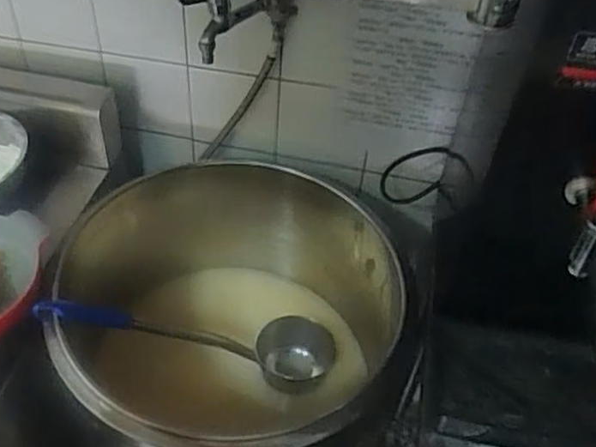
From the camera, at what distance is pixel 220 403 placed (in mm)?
1172

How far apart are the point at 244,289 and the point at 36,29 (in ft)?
1.830

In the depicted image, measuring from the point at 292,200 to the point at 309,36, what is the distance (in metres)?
0.266

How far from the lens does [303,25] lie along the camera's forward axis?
0.925m

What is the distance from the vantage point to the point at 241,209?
1111 millimetres

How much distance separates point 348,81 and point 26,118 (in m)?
0.512

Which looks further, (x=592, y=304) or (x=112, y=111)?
(x=112, y=111)

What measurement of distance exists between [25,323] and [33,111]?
344 millimetres

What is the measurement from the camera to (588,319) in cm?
76.8

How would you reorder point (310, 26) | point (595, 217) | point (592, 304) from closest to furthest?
point (595, 217), point (592, 304), point (310, 26)

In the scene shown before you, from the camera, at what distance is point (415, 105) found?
998 mm

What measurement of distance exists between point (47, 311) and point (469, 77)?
66.4cm

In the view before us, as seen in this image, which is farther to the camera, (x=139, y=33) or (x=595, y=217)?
(x=139, y=33)

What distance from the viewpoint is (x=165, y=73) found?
100.4 cm

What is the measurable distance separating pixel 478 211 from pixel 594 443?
0.261 m

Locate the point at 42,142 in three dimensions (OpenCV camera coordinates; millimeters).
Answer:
(-416, -131, 986)

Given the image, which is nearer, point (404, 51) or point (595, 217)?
point (595, 217)

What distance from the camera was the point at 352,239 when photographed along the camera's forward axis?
3.332 ft

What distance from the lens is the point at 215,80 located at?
100.8 cm

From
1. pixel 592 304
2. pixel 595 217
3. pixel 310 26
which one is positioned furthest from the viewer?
pixel 310 26

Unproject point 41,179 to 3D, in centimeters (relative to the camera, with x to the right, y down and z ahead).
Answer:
(-43.1, -7.4, 101.9)

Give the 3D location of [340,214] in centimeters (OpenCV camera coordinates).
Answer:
(6.1, -1.6, 102.3)

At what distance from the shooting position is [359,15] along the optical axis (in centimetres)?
88.6
